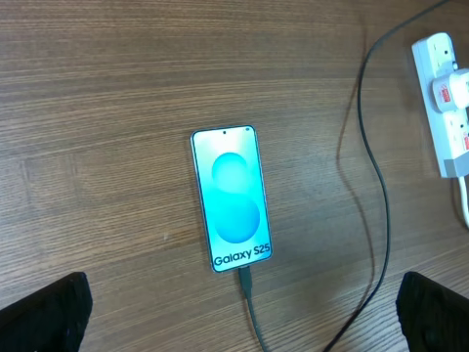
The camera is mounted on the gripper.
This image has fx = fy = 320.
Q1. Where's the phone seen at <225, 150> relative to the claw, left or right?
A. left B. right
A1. A.

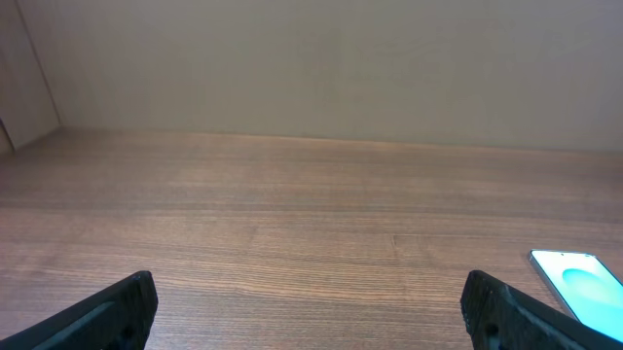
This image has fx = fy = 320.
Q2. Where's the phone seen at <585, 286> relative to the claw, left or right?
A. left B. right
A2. B.

